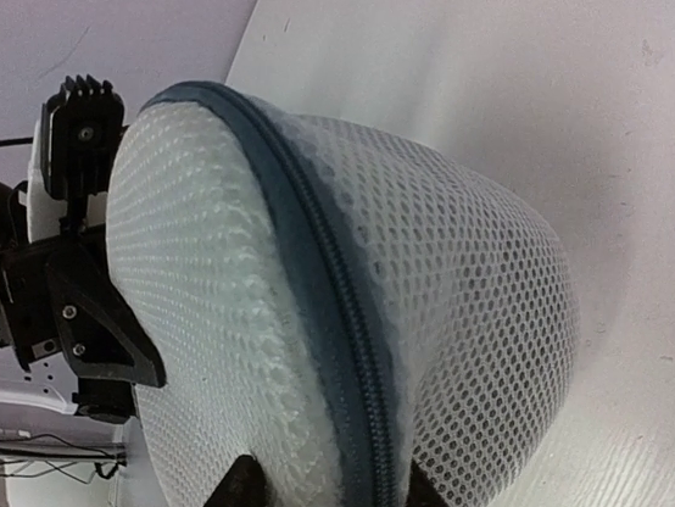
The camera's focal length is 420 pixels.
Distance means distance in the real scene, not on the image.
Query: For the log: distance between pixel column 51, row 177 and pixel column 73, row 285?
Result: 5.0 centimetres
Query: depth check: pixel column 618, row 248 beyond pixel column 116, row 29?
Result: nope
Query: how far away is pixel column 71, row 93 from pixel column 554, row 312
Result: 20.6 centimetres
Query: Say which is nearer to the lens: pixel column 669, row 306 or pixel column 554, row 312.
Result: pixel column 554, row 312
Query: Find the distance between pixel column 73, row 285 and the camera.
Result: 15.5 centimetres
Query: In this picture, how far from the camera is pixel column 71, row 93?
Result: 14.0 centimetres
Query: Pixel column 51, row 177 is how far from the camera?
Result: 15.3 centimetres
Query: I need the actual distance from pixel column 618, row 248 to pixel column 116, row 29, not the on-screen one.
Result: 69.4 centimetres
